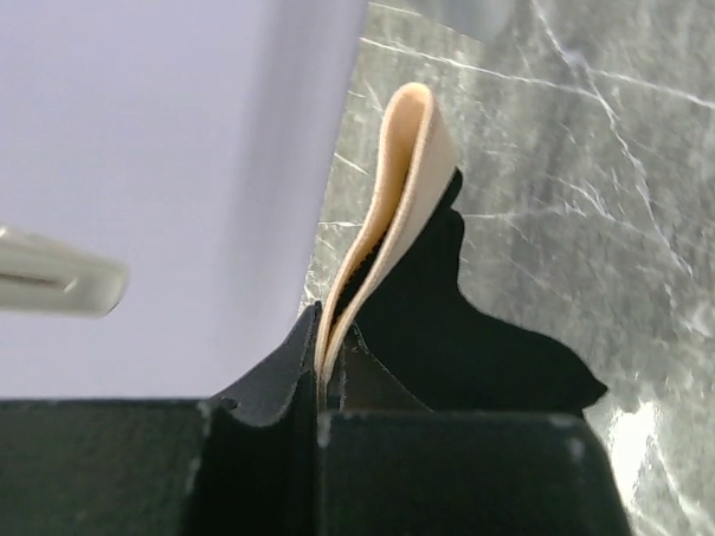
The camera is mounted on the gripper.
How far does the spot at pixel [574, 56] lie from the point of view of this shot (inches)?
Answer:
16.6 inches
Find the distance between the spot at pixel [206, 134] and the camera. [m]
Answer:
0.479 metres
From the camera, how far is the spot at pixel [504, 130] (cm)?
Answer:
45.7 centimetres
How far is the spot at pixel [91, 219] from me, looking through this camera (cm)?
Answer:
42.3 centimetres
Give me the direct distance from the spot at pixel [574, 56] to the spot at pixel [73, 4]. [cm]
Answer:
43.6 centimetres
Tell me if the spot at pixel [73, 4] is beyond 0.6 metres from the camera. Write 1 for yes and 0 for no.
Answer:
0
